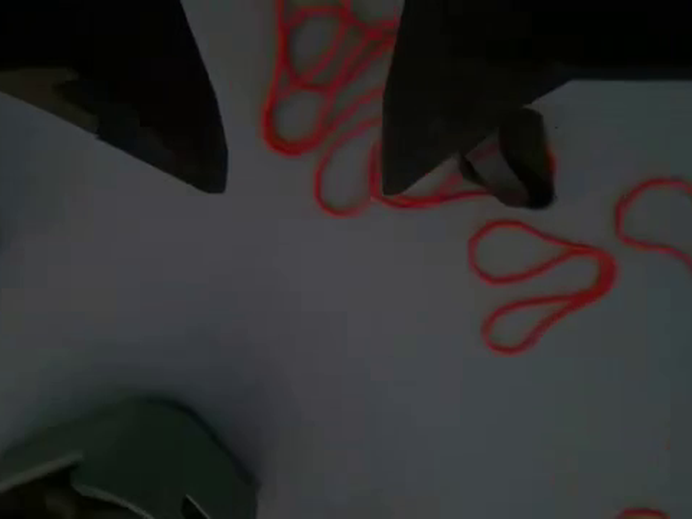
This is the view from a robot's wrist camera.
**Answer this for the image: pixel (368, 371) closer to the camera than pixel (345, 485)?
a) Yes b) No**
a) Yes

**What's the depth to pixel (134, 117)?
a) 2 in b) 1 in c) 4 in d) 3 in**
d) 3 in

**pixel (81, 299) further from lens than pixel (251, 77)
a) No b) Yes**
b) Yes

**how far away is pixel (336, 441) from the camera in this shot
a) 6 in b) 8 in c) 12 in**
c) 12 in

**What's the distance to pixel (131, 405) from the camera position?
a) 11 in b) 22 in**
a) 11 in

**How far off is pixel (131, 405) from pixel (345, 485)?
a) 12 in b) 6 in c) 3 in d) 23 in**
b) 6 in

